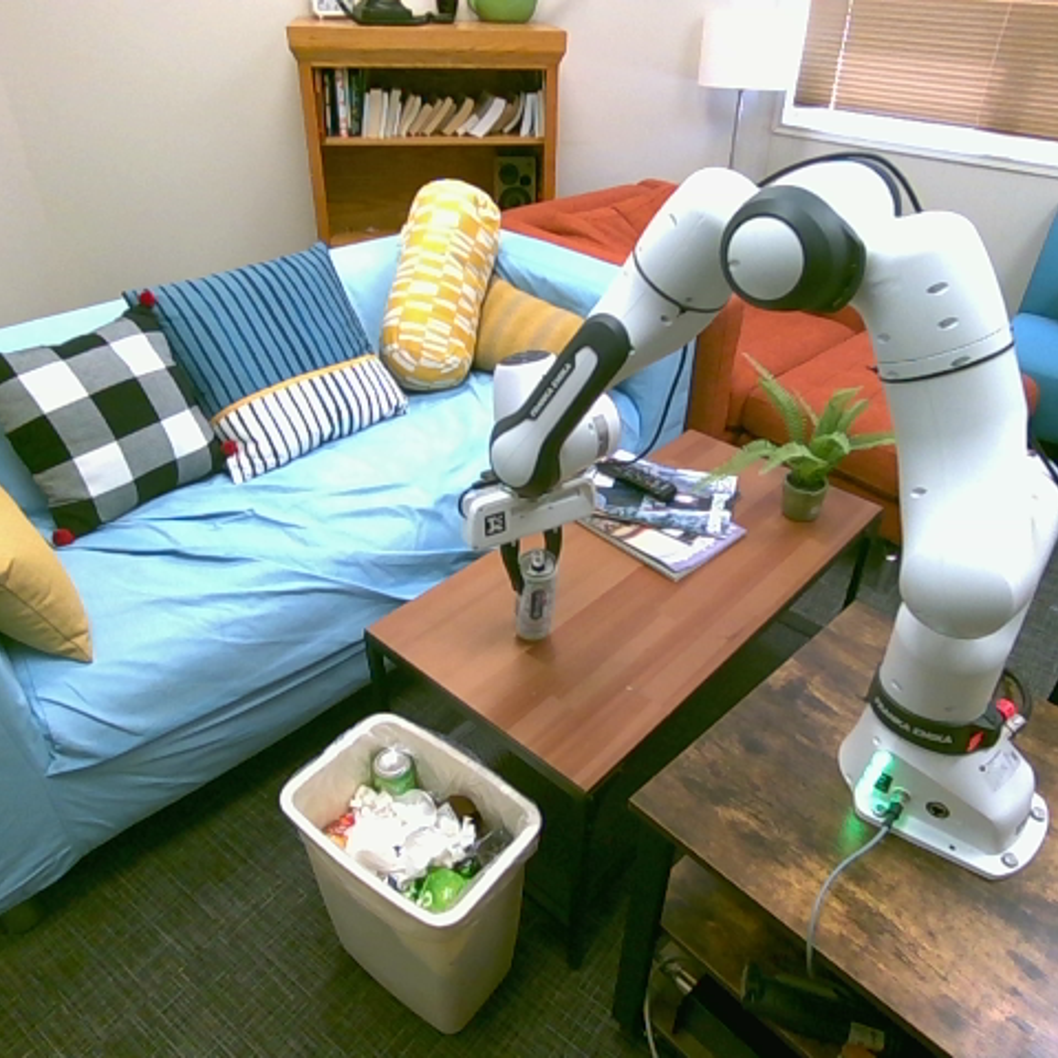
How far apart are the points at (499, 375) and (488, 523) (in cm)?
19.8
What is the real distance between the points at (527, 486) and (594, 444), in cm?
10.0
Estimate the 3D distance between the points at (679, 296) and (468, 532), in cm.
45.0
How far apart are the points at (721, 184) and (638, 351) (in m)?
0.175
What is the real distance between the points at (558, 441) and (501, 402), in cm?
16.2
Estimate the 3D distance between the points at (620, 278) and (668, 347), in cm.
8.6
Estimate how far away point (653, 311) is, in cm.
87.8
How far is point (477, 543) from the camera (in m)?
1.173
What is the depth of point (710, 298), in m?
0.862
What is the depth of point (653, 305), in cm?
87.5
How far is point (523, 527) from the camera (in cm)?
120.1
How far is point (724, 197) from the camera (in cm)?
80.5
